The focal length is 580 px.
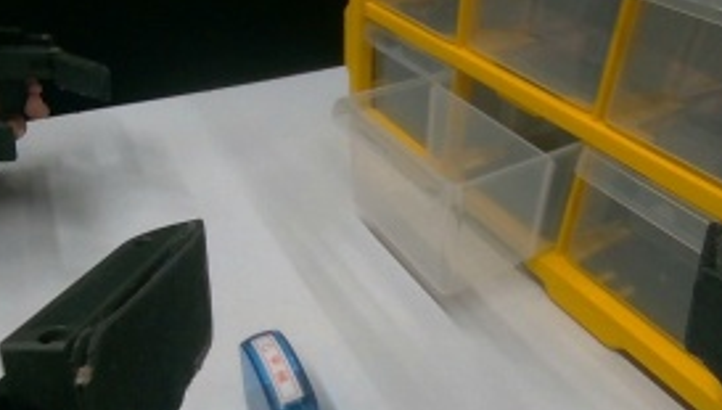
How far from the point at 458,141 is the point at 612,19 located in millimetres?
124

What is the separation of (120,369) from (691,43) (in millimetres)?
269

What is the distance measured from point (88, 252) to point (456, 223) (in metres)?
0.253

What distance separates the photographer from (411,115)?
0.393 meters

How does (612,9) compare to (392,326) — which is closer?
(612,9)

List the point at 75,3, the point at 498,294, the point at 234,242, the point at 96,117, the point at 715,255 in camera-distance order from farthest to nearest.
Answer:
the point at 75,3 > the point at 96,117 > the point at 234,242 > the point at 498,294 > the point at 715,255

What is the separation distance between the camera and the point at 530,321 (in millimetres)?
346

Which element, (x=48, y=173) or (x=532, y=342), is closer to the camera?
(x=532, y=342)

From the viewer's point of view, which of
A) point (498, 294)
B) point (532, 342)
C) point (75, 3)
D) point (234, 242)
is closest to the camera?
point (532, 342)

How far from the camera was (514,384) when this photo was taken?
0.308 m

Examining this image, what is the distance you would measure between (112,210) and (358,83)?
229mm

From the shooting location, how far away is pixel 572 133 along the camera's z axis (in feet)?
1.043

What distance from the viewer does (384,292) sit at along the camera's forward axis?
0.367m

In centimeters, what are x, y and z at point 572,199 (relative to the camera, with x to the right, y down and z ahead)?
(12.5, -0.3, 33.5)

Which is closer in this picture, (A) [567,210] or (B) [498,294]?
(A) [567,210]

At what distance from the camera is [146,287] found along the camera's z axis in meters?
0.079

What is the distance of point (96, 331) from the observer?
6.8 centimetres

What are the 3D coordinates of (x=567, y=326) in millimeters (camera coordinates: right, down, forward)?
(126, 74, 343)

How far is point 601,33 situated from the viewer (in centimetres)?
29.3

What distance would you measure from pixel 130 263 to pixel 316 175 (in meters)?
0.398

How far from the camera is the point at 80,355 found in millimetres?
65

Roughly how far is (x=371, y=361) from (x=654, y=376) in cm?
15.9

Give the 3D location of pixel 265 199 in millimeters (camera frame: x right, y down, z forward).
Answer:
(-73, -4, 450)
